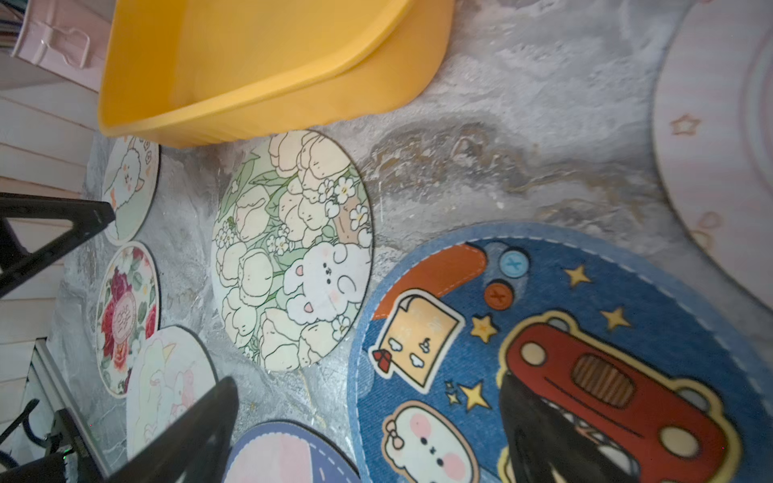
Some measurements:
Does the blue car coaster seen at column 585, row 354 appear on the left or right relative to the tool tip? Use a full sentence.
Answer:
To center on the blue car coaster seen at column 585, row 354, the arm must translate right.
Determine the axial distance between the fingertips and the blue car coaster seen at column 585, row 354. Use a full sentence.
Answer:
The approach-axis offset between the TCP and the blue car coaster seen at column 585, row 354 is 1.0 inches.
